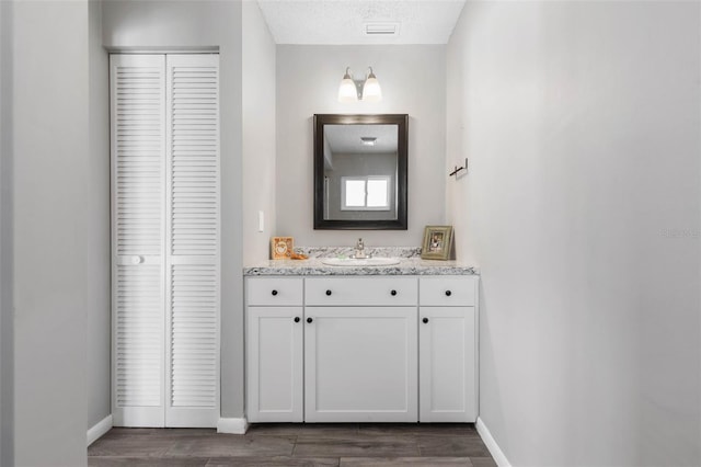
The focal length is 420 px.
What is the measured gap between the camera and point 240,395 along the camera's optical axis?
2193mm

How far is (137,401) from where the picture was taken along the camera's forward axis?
225 cm

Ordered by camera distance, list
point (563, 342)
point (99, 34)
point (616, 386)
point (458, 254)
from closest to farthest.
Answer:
point (616, 386) < point (563, 342) < point (99, 34) < point (458, 254)

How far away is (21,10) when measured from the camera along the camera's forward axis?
63 centimetres

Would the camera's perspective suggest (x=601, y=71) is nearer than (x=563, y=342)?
Yes

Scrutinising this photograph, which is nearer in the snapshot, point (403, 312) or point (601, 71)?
point (601, 71)

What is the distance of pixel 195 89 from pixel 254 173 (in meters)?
0.53

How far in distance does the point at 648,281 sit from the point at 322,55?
2.55 meters

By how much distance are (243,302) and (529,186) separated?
58.0 inches

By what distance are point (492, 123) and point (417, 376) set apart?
1326 millimetres

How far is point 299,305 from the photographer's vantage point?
2.22 m

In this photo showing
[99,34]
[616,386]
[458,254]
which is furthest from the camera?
[458,254]

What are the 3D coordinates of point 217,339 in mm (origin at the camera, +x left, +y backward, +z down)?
(697, -2219, 554)

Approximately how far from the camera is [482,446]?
2049 millimetres

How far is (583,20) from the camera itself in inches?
46.7

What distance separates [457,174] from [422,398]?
1.32m

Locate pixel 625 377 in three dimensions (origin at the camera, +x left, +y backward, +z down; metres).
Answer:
(-0.66, -1.02, 0.35)

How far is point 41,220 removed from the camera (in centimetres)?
67

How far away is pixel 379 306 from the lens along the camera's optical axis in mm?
2227

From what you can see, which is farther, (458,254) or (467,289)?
(458,254)

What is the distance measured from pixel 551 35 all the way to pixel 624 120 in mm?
534

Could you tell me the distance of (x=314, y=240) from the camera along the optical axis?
2.97 meters

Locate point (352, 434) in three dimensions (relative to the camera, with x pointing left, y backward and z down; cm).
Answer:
(-1, -217, 103)
